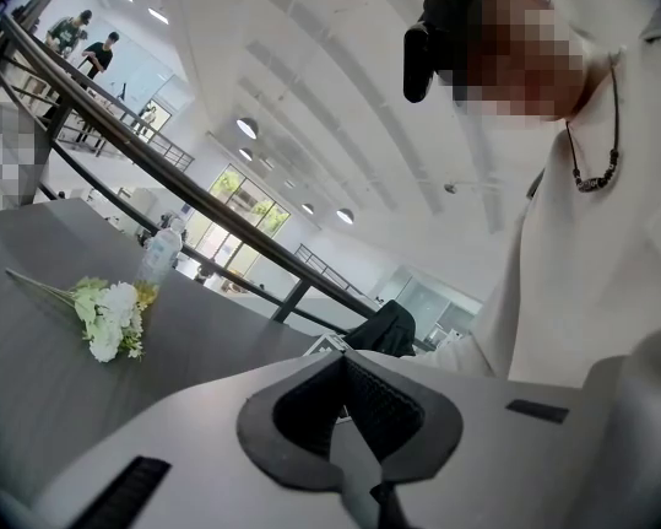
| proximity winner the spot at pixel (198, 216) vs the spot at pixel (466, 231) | The spot at pixel (466, 231). |
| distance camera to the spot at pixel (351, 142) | 3.94 m. |
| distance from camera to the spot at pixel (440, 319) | 4.36 m. |
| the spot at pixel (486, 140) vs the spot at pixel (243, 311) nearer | The spot at pixel (243, 311). |
